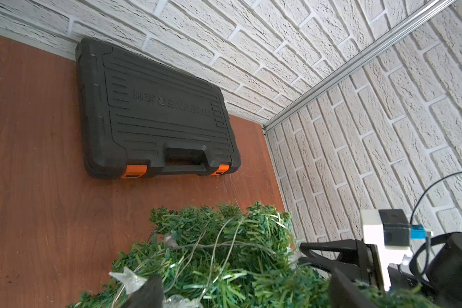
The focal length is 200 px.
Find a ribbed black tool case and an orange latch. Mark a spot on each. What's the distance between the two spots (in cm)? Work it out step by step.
Ribbed black tool case: pixel (155, 116), depth ≈ 43.7 cm
Orange latch: pixel (135, 171), depth ≈ 38.3 cm
Offset in the image plane ≈ 11.4 cm
Depth offset = 43.7 − 38.3 = 5.4 cm
Straight-line distance = √(offset in the image plane² + depth offset²) = √(11.4² + 5.4²) = 12.6 cm
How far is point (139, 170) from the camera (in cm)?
38.8
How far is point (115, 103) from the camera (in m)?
0.39
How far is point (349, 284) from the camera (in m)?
0.08
